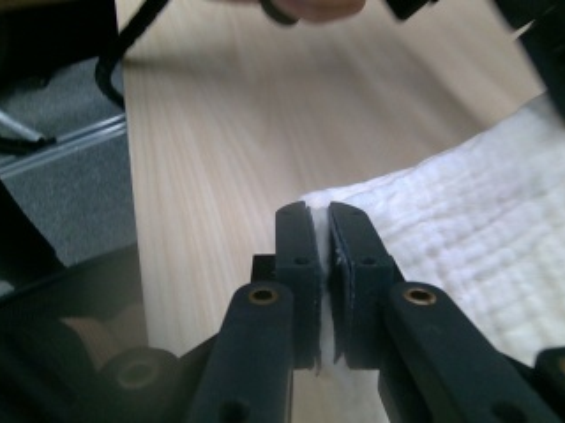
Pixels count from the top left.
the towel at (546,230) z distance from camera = 12.9 cm
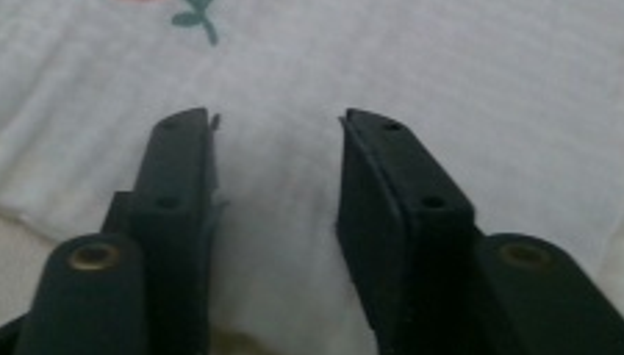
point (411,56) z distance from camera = 13.4 cm
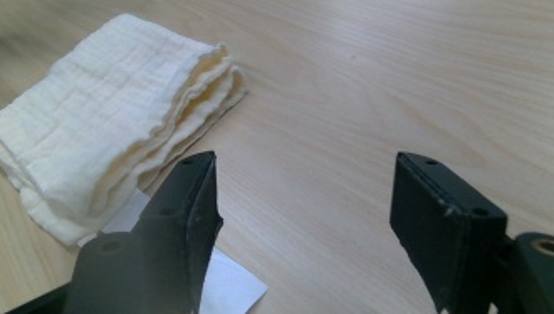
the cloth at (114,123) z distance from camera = 22.4 cm
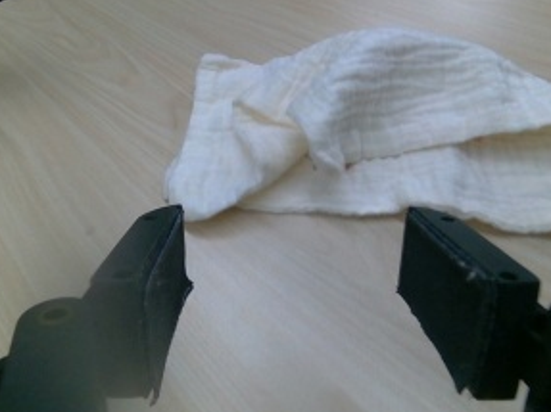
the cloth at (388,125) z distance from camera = 24.7 cm
